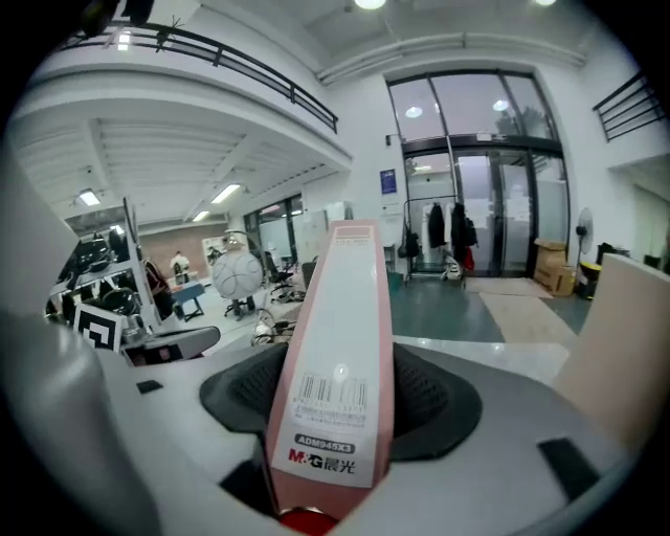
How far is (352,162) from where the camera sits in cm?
296.4

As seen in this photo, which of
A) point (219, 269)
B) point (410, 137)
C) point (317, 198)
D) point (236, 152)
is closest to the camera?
point (219, 269)

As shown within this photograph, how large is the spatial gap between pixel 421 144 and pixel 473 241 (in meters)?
2.06

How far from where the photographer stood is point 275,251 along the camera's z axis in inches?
181.15

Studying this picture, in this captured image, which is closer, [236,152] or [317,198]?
[236,152]

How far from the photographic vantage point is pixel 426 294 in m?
2.36

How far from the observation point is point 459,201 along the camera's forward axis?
2.40m

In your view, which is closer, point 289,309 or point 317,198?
point 289,309

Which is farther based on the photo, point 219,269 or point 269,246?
point 269,246

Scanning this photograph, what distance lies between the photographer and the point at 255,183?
3.49m

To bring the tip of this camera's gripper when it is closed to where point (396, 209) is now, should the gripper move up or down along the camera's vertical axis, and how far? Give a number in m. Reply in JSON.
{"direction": "up", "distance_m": 1.119}

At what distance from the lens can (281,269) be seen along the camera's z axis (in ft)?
15.29

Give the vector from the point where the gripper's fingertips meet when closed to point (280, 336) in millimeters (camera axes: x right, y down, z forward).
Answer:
(-200, 200, 413)

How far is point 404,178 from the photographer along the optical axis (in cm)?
259.6

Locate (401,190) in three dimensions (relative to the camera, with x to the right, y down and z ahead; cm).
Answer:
(118.3, -141.9, 266.8)

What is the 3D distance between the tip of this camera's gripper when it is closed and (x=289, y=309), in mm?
3067

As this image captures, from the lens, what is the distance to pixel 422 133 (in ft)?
7.72

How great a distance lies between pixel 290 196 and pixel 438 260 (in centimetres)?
410.9

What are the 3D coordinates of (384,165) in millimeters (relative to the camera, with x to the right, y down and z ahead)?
(901, -1933, 2688)

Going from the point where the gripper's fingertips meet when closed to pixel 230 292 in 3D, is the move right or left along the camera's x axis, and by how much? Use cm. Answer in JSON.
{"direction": "left", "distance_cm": 25.1}

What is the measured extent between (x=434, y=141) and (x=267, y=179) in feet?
12.34

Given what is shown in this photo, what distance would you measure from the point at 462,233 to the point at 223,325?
445.3 centimetres

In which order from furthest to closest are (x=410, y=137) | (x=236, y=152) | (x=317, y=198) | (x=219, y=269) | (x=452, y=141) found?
1. (x=317, y=198)
2. (x=410, y=137)
3. (x=452, y=141)
4. (x=236, y=152)
5. (x=219, y=269)

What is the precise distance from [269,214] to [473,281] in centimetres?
587.1

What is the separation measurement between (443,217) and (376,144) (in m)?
1.91

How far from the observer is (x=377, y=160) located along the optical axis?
2.72m

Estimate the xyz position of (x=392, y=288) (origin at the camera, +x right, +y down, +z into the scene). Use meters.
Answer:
(0.952, 0.397, 2.686)
